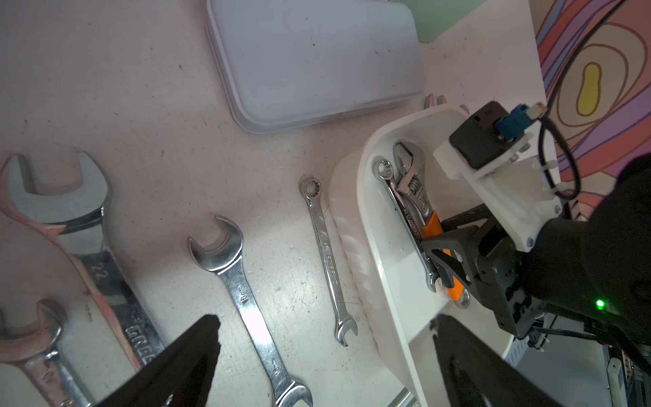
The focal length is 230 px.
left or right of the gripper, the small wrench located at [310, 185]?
left
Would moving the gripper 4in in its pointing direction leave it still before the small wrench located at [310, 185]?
yes
